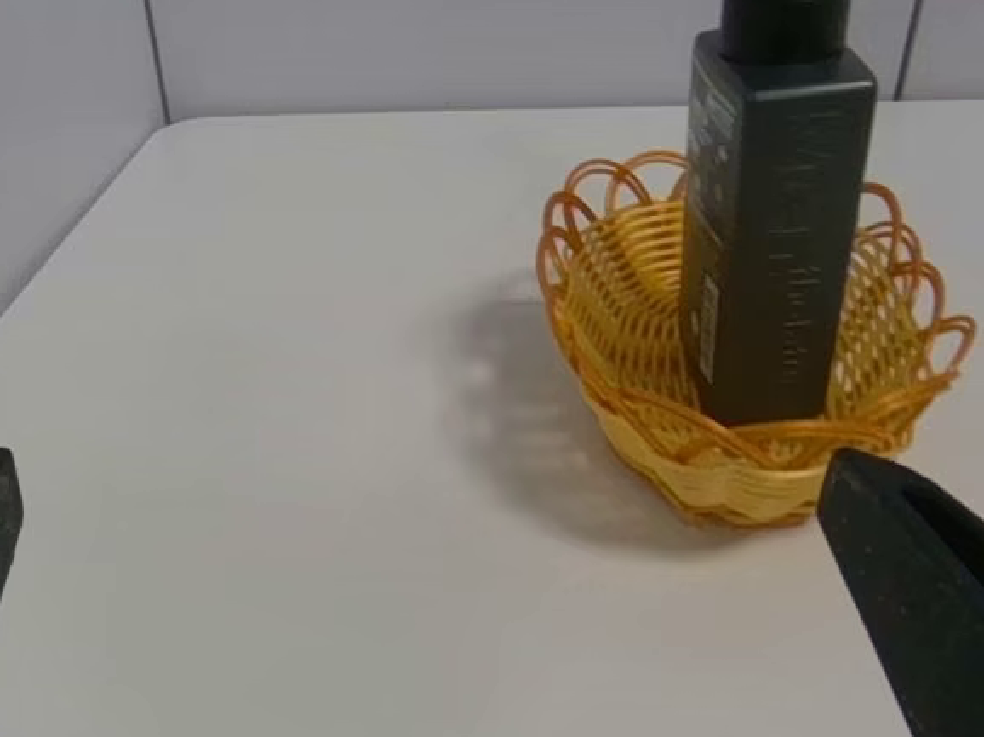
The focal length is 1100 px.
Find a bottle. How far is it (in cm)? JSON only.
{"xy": [783, 91], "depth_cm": 27.1}
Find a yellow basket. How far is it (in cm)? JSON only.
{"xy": [738, 474], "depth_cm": 28.7}
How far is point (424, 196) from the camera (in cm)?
52.9
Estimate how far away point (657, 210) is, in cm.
39.4
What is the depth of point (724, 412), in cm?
33.3
